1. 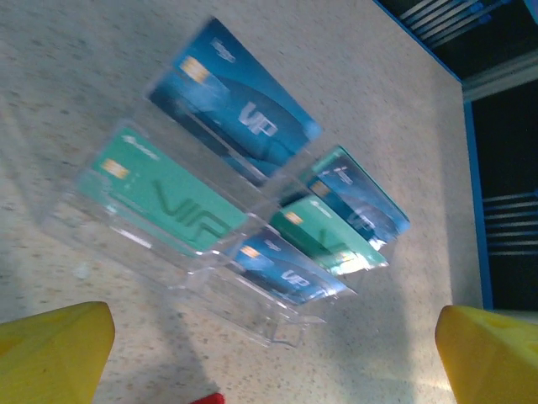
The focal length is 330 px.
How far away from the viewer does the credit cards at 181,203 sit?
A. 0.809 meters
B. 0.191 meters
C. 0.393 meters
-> B.
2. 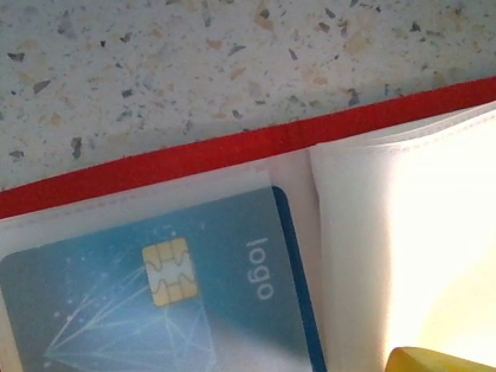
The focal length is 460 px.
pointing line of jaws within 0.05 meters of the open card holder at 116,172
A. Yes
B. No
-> A.
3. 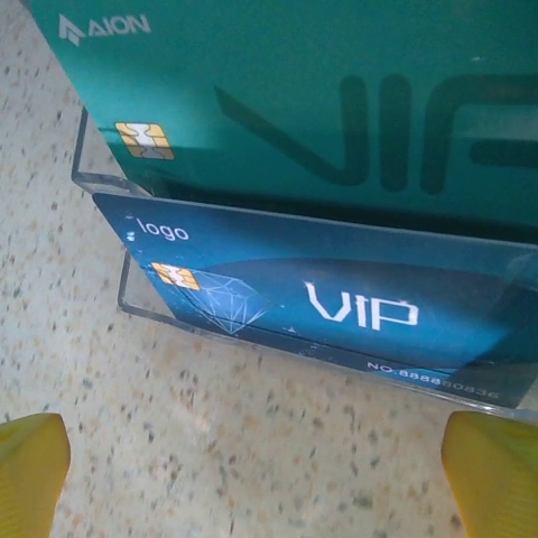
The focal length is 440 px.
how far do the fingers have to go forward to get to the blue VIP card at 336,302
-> 0.005 meters.
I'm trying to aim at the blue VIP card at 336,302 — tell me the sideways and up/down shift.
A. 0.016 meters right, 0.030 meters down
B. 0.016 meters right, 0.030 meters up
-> B.
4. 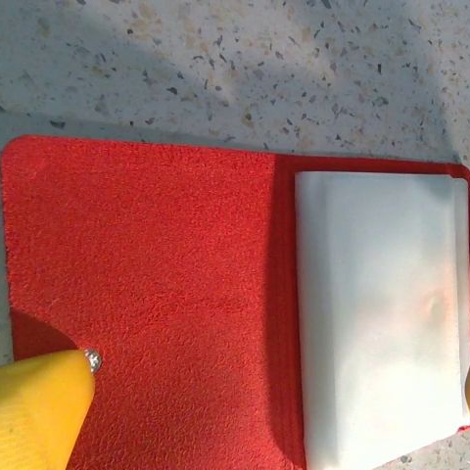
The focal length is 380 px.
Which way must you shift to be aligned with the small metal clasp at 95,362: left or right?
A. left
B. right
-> A.
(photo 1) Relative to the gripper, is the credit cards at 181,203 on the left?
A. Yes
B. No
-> A.
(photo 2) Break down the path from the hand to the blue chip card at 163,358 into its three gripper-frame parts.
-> 0.005 meters left, 0.007 meters up, 0.004 meters back.
